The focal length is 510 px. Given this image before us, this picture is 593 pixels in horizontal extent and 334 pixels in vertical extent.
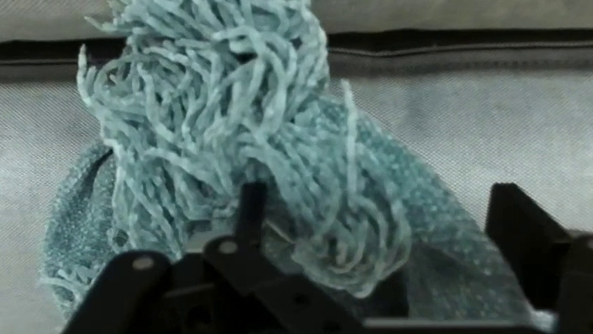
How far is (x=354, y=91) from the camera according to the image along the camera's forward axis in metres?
0.26

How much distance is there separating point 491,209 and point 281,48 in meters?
0.08

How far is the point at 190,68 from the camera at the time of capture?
169 millimetres

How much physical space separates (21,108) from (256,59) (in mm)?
178

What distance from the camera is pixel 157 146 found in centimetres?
17.4

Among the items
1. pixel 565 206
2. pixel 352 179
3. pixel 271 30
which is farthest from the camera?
pixel 565 206

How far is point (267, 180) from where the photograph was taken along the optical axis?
0.15m

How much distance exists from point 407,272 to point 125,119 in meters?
0.11

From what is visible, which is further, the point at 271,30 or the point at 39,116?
the point at 39,116

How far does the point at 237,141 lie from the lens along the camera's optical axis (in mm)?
152

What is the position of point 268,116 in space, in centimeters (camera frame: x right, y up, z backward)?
(-0.8, 1.5, -14.9)

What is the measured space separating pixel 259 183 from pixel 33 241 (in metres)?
0.18

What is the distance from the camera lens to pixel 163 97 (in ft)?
0.57

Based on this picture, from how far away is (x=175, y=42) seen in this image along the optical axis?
0.575 ft

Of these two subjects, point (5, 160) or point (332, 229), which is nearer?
point (332, 229)

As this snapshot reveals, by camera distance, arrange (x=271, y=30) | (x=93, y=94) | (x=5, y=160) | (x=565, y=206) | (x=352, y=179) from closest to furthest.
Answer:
(x=352, y=179) → (x=271, y=30) → (x=93, y=94) → (x=565, y=206) → (x=5, y=160)

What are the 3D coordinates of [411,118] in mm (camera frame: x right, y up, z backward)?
(57, 24, -253)

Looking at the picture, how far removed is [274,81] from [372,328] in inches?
3.26

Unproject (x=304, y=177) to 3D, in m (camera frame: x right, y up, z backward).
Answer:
(0.002, -0.003, -0.145)

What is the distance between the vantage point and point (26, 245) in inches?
10.74

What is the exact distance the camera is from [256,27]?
0.16 meters

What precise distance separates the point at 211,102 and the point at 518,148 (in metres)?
0.16
